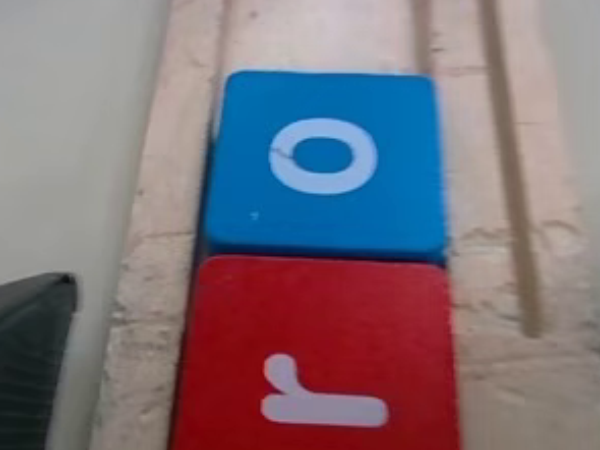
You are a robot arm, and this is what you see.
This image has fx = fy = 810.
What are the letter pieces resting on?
They are resting on a worn, light-coloured wooden piece with grooves.
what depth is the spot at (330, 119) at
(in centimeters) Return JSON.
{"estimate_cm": 10.8}
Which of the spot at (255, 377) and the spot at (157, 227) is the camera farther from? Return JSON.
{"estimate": "spot at (157, 227)"}
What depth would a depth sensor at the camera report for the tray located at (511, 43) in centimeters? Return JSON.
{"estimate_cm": 12.6}
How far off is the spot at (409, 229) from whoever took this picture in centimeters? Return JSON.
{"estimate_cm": 9.7}
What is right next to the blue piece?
a red tile with a letter
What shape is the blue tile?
It is a square with rounded corners.
